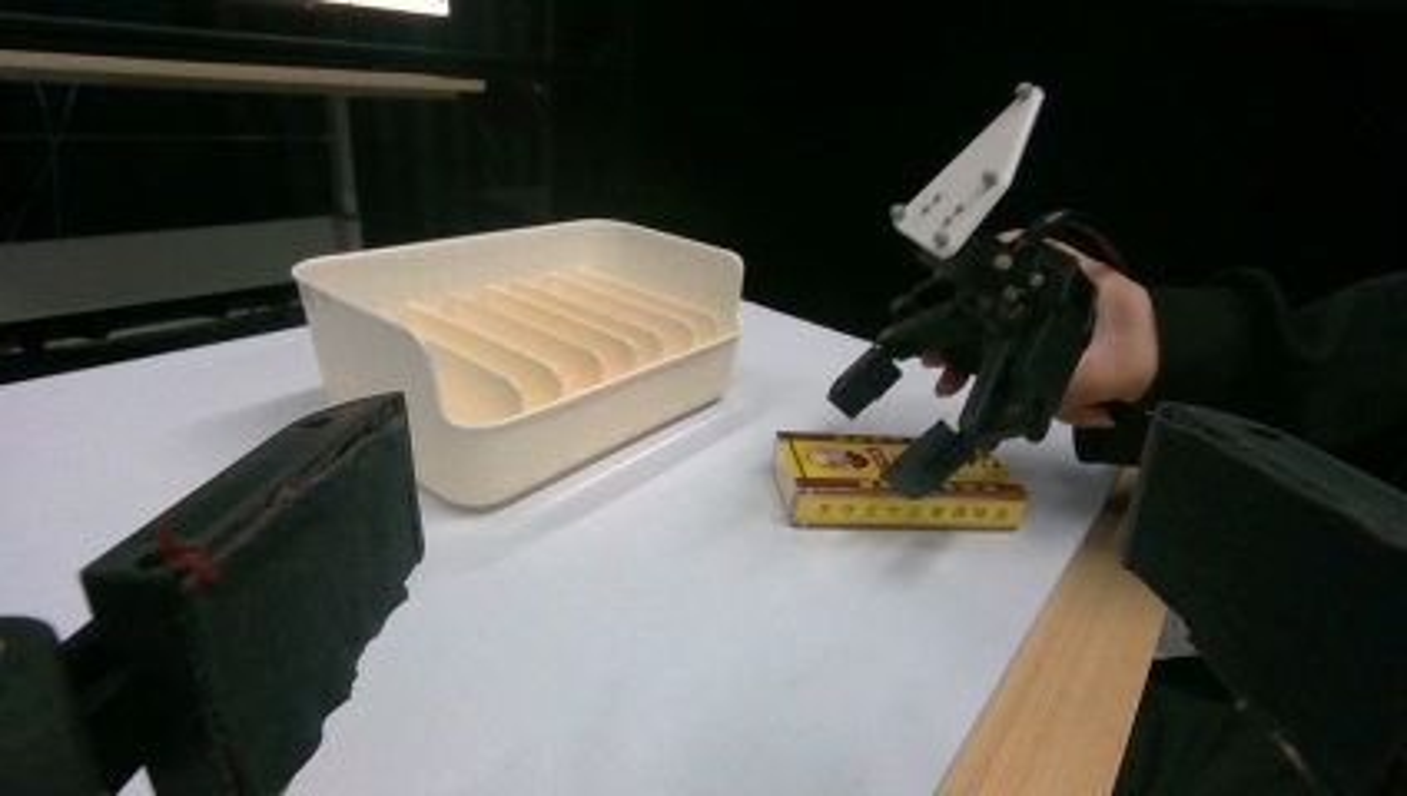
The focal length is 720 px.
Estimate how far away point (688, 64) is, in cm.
115.8
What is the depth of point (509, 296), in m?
0.436
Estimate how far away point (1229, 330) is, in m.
0.335
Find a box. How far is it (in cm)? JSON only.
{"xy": [827, 465], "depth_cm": 36.9}
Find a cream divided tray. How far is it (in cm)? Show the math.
Location: (549, 333)
Endpoints: (326, 392), (737, 335)
Apparent span = sqrt((737 - 326)^2 + (392 - 335)^2) = 415 px
Physical span ≈ 22.9 cm
Depth = focal length * physical span / apparent span = 720 * 22.9 / 415 = 39.7 cm
